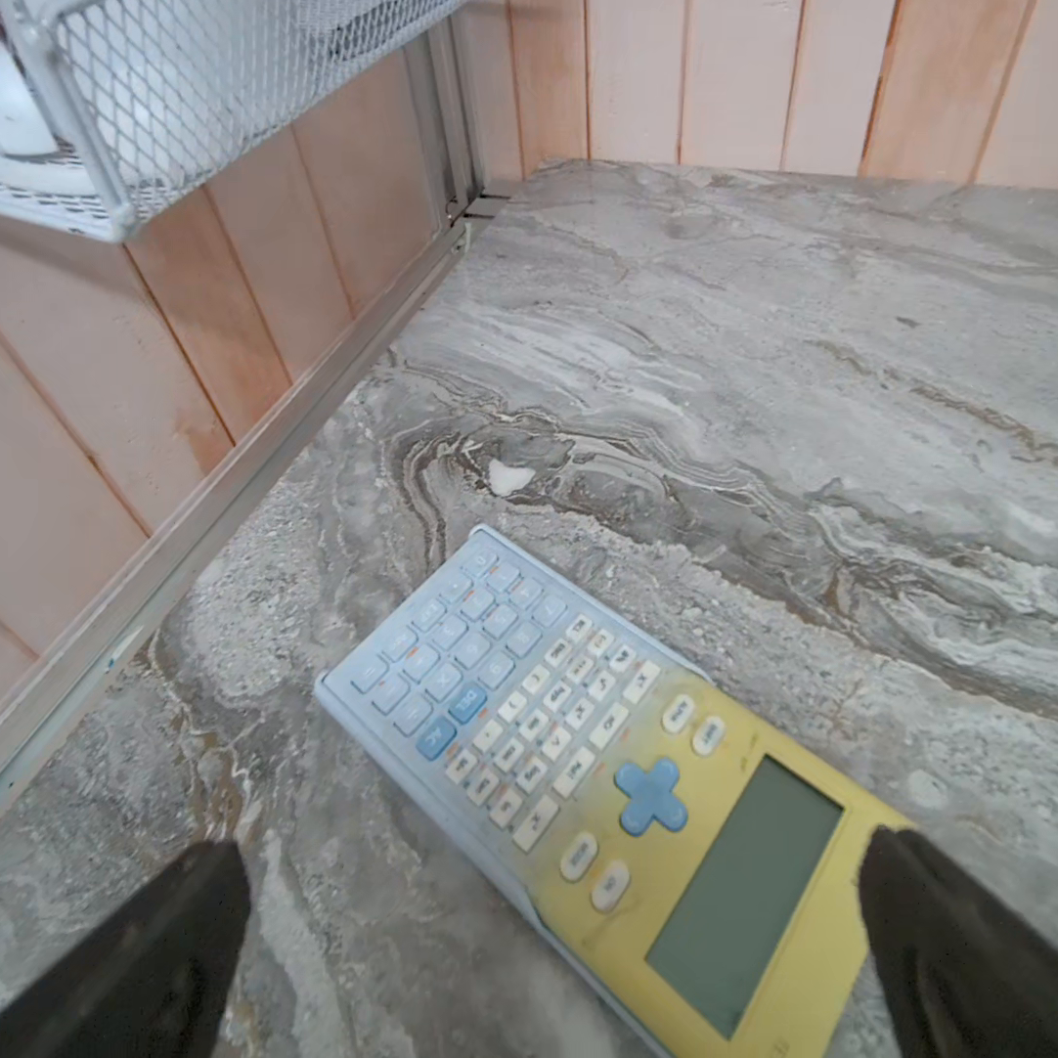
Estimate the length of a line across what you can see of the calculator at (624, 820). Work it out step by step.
Actual span ≈ 15.7 cm
Edge pixels: (370, 635), (849, 984)
Span in the image = √((849 − 370)² + (984 − 635)²) = 593 px
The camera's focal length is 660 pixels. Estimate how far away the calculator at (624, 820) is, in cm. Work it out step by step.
Depth = focal length × actual span ÷ span in the image = 660 × 15.7 ÷ 593 = 17.5 cm
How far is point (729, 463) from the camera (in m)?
0.275
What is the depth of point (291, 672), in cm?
23.1
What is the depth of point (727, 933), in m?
0.157
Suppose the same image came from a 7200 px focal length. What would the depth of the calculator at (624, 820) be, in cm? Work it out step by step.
Depth = focal length × actual span ÷ span in the image = 7200 × 15.7 ÷ 593 = 190.6 cm
